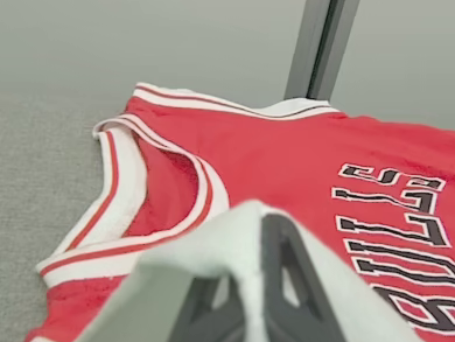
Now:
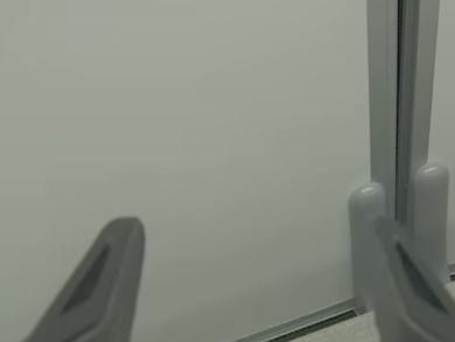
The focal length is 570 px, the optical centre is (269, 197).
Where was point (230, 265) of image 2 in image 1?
hidden
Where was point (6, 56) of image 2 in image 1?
out of view
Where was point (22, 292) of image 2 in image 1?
[1, 78]
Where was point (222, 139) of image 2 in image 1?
[187, 17]
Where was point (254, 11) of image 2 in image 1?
out of view
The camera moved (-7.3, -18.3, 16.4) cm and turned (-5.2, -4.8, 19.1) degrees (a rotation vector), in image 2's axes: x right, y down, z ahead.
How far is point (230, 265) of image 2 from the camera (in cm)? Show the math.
Match in image 1: hidden, so can't triangulate
Depth ≈ 56.2 cm
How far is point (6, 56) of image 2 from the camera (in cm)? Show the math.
Match in image 1: out of view, so can't triangulate
Depth ≈ 39.5 cm
